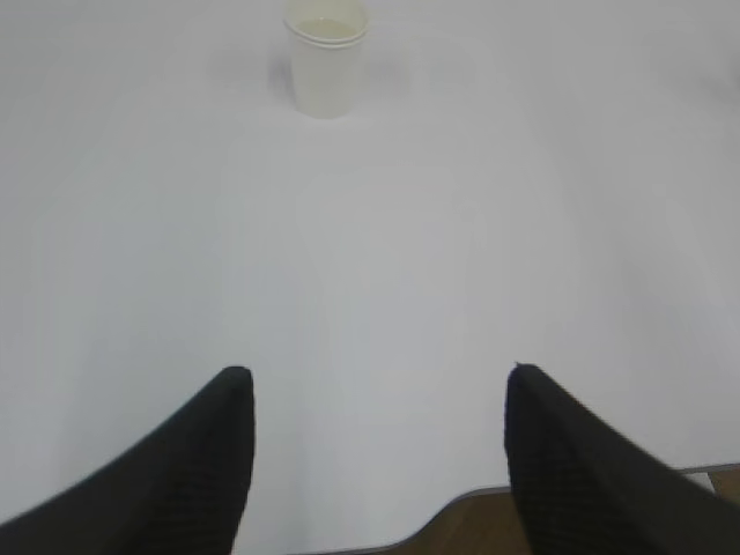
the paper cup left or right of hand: left
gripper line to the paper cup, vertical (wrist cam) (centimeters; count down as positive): -5.8
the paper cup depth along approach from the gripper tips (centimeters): 38.3
